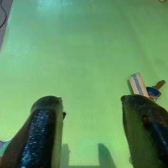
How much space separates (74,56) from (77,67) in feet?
0.081

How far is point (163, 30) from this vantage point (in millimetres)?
377

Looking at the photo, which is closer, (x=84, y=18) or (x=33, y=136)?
(x=33, y=136)

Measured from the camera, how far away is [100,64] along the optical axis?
0.976ft

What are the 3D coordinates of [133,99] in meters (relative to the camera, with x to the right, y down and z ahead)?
(0.022, 0.007, 0.094)

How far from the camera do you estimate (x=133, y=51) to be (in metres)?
0.326

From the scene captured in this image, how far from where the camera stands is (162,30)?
0.378m

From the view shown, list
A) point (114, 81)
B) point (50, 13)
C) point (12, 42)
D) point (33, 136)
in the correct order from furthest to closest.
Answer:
point (50, 13) → point (12, 42) → point (114, 81) → point (33, 136)

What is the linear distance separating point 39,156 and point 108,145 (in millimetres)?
158

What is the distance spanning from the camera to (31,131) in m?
0.067

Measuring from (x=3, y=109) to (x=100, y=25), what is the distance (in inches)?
8.98

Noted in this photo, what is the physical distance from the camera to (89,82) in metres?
0.270

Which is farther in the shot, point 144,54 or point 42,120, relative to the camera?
point 144,54

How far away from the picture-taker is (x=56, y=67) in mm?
290

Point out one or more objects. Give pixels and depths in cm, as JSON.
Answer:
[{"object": "flat green tabletop", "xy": [81, 41], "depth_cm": 33.9}]

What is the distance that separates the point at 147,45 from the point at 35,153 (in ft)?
1.029

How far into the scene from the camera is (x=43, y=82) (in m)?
0.267

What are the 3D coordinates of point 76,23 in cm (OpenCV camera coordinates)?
(-1.3, -10.7, 37.6)
